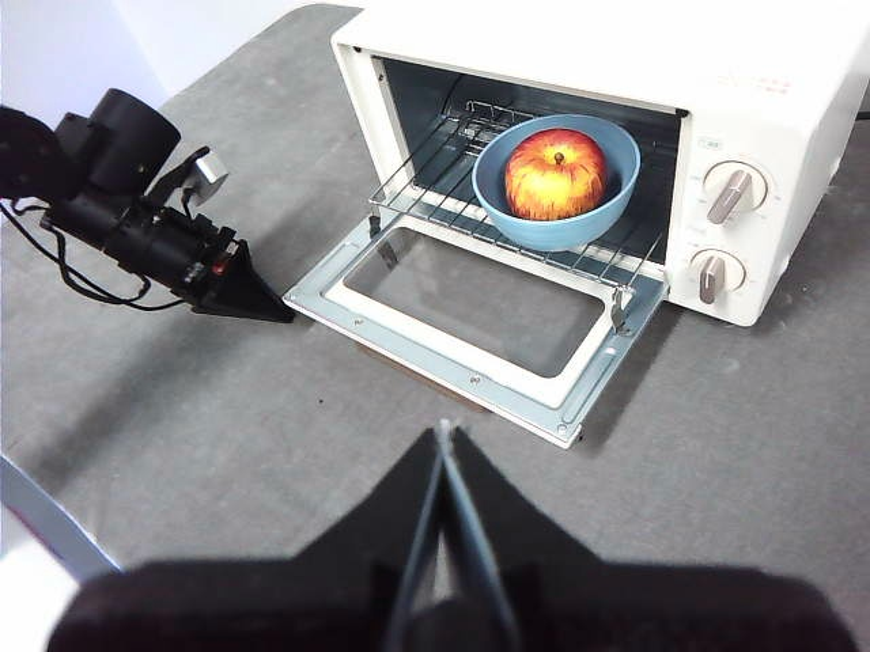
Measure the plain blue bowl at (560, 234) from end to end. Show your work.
Real size ≈ 11.2 cm
Endpoints: (488, 215), (634, 142)
Size in pixels = √((634 - 488)² + (215 - 142)²) = 163 px
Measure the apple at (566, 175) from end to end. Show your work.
Real size ≈ 7.1 cm
Endpoints: (505, 175), (605, 175)
Size in pixels = 605 - 505 = 100 px
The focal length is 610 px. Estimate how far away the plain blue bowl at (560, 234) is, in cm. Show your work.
Depth = focal length × real size / size in pixels = 610 × 11.2 / 163 = 41.9 cm
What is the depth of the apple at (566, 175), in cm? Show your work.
Depth = focal length × real size / size in pixels = 610 × 7.1 / 100 = 43.3 cm
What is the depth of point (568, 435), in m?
0.422
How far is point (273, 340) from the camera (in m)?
0.584
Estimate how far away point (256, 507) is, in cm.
47.8
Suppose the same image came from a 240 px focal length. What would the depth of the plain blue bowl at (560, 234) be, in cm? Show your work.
Depth = focal length × real size / size in pixels = 240 × 11.2 / 163 = 16.5 cm
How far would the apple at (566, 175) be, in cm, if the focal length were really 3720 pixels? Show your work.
Depth = focal length × real size / size in pixels = 3720 × 7.1 / 100 = 264.1 cm
